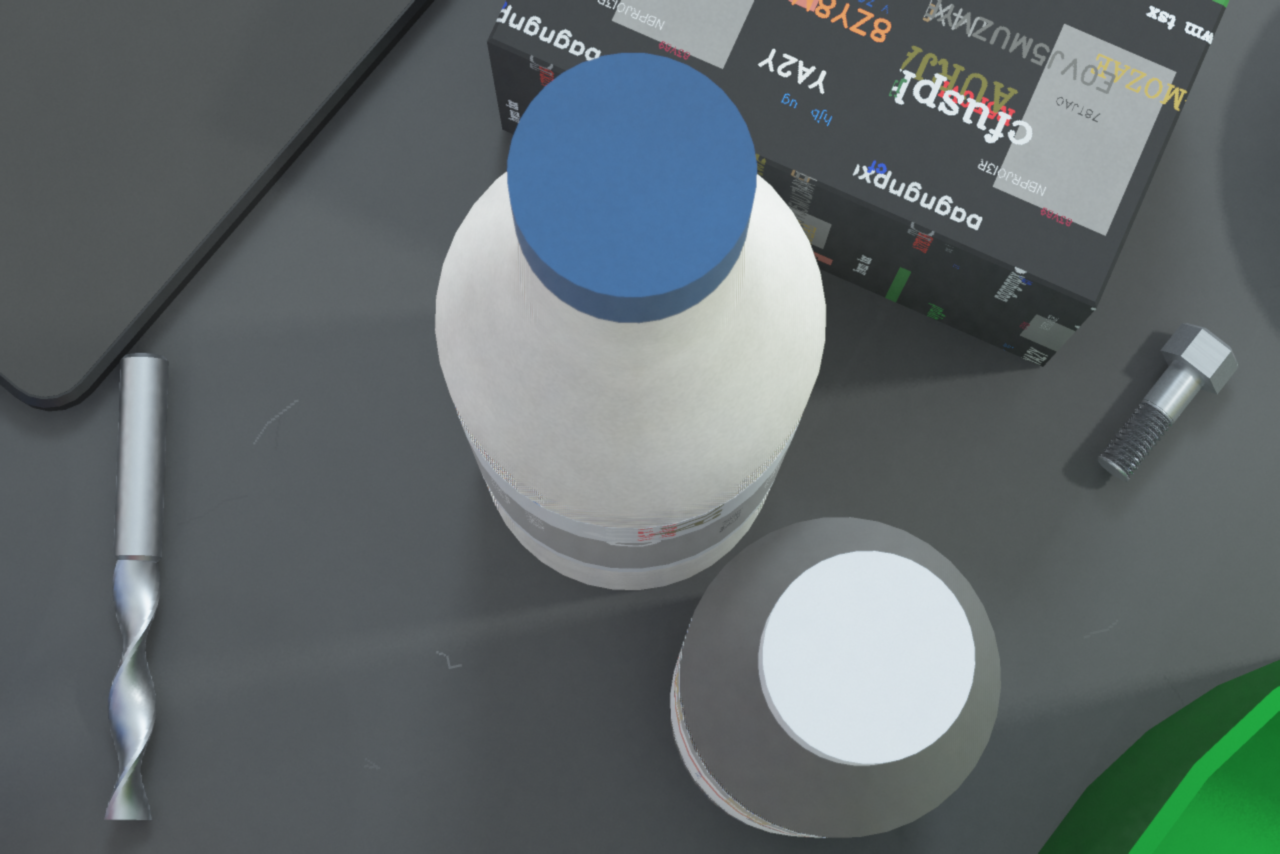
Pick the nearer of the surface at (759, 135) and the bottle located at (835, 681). The bottle located at (835, 681).
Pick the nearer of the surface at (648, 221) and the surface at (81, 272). The surface at (648, 221).
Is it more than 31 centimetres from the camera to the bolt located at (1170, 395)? Yes.
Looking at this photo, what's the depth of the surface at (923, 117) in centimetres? Roughly 49.7 centimetres.
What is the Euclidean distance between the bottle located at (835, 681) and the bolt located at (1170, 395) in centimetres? Roughly 18.5 centimetres.
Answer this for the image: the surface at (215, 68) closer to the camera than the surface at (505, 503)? No.
